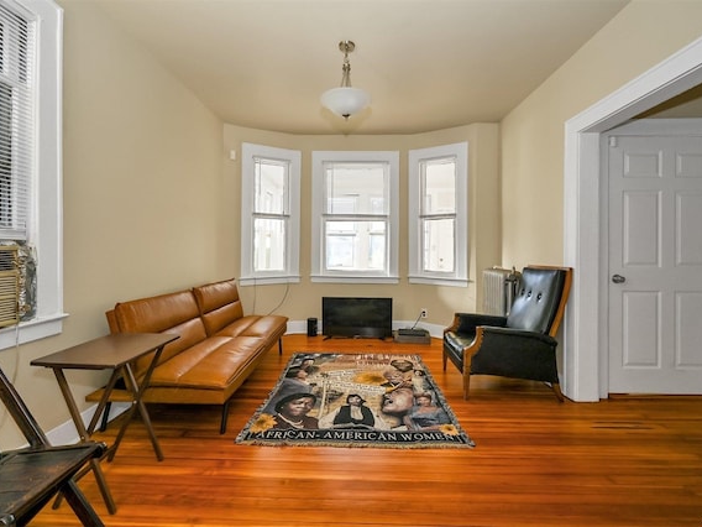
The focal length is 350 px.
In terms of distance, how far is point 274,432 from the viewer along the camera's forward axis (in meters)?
2.27

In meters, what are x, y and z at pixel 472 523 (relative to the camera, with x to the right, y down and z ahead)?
(0.54, 1.14, 1.54)

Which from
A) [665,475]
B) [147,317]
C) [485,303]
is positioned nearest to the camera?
[665,475]

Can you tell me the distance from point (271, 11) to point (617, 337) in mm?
3559

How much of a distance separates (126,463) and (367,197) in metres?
3.88

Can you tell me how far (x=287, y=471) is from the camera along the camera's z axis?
6.20 feet

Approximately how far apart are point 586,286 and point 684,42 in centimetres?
163

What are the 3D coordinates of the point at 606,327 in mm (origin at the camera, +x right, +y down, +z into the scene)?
(2065, 513, 2829)

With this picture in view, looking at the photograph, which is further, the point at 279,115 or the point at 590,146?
the point at 279,115

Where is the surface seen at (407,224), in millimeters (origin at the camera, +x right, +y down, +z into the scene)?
(776, -537, 4821)

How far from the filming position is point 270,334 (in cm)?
323

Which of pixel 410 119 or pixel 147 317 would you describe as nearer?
pixel 147 317

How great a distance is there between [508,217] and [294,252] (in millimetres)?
2753

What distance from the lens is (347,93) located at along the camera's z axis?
246 cm

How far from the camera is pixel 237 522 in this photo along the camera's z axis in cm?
154

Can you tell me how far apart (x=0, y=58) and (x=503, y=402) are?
3750mm

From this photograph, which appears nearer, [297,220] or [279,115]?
[279,115]

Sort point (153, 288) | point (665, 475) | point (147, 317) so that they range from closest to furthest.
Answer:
point (665, 475) → point (147, 317) → point (153, 288)

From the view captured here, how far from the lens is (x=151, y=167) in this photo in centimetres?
290

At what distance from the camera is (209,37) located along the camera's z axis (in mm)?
2615

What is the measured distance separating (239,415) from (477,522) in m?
1.67

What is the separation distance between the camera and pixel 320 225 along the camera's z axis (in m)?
4.88

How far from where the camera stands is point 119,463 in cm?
195
